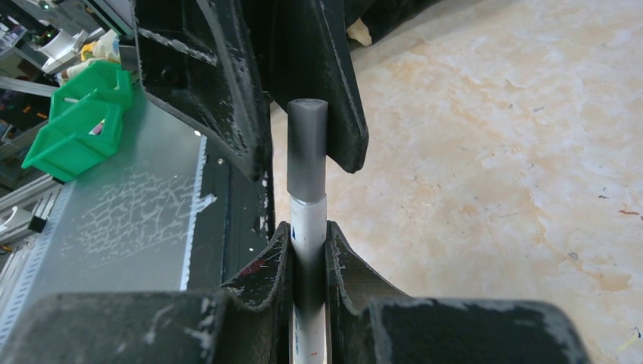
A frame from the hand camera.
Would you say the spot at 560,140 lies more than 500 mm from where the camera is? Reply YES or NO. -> NO.
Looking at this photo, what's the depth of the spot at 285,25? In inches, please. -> Around 4.8 in.
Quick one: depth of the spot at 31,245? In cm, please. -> Around 62.2 cm.
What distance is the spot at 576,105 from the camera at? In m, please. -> Around 0.315 m.
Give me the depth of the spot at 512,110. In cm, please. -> Around 34.2 cm.
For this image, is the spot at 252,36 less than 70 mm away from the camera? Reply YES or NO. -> NO.
